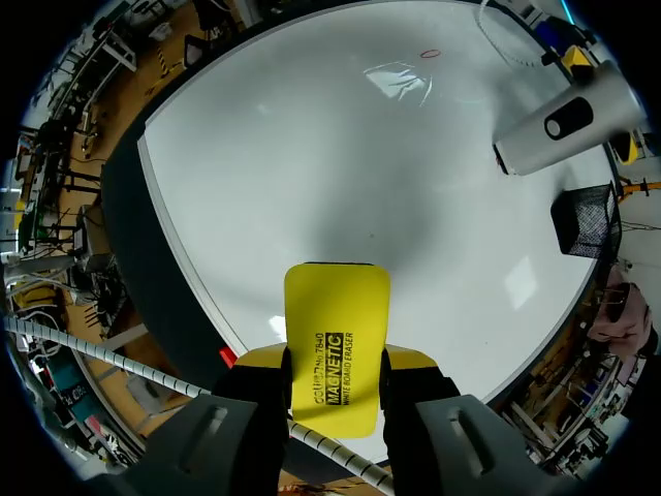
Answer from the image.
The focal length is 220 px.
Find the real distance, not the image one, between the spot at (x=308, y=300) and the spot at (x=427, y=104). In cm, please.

21.7 centimeters.

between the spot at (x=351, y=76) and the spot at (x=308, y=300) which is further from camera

The spot at (x=351, y=76).

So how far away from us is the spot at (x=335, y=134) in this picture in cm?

17.6 centimeters.

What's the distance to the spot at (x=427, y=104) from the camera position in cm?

17.1 centimeters.

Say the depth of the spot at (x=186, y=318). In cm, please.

19.0 centimeters.

